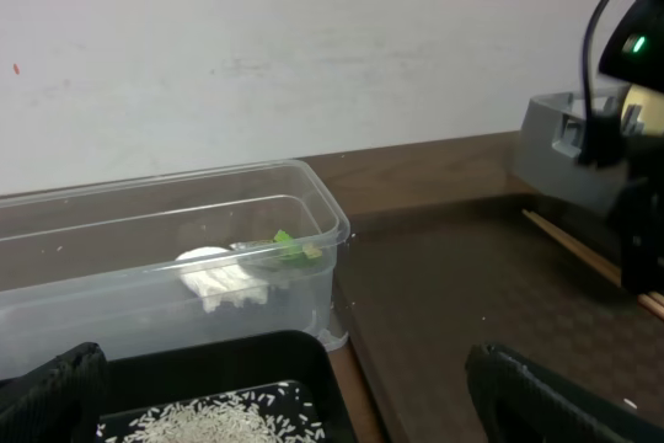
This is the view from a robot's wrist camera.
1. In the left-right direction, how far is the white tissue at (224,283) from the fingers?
Left 3.9 cm
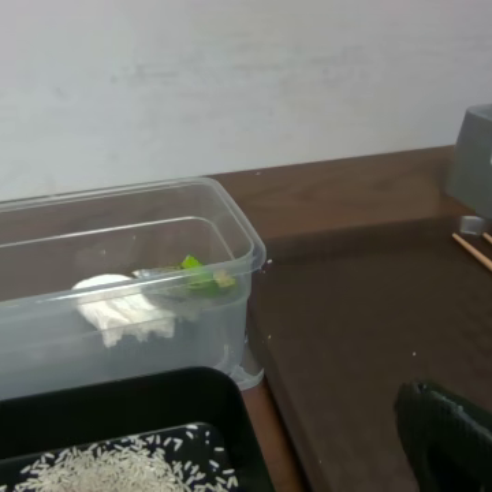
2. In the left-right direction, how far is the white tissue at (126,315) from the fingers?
Left 3.9 cm
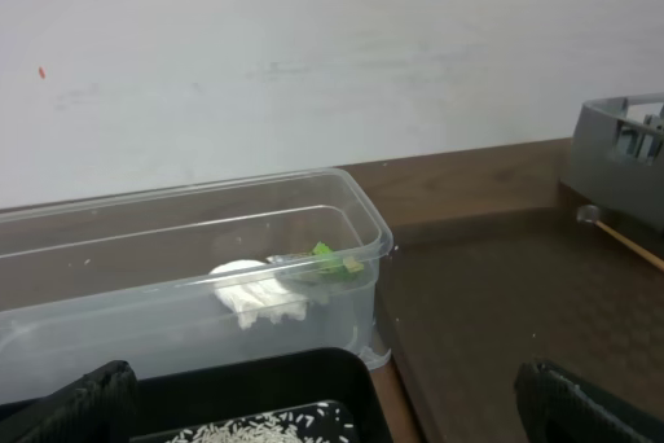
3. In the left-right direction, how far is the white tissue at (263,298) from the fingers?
Left 3.8 cm
